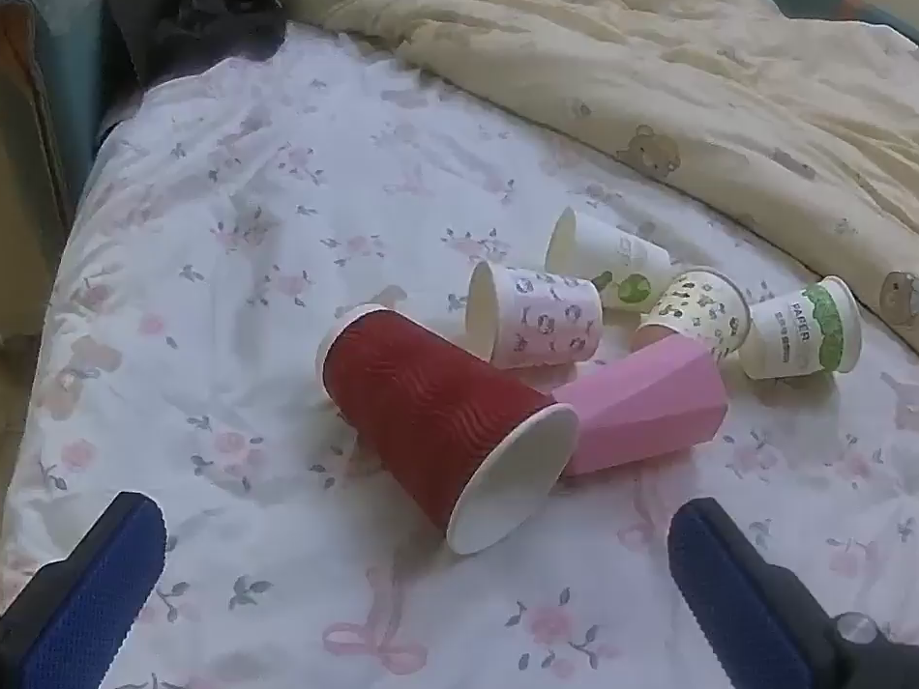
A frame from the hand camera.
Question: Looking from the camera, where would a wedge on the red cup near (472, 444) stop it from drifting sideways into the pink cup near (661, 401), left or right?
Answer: right

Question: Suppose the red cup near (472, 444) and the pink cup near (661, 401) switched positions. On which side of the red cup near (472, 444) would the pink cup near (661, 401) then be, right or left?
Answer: left

